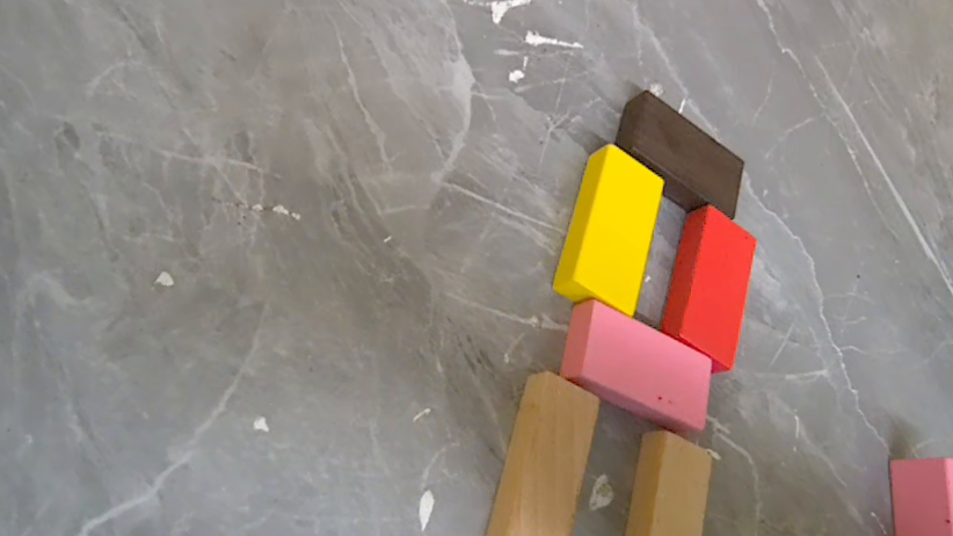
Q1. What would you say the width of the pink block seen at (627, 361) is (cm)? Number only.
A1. 3.2

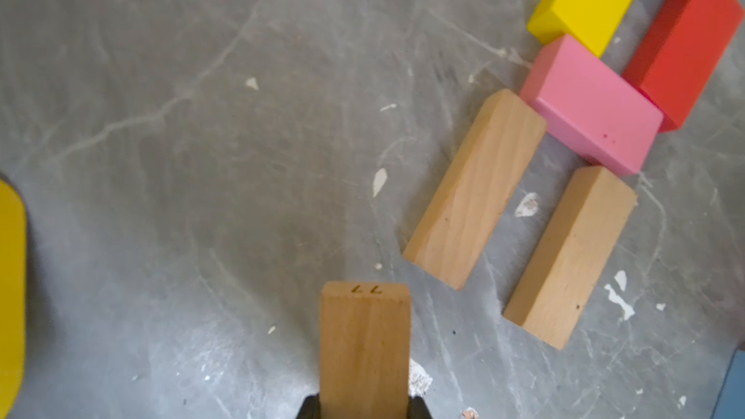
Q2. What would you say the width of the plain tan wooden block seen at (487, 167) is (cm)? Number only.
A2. 2.7

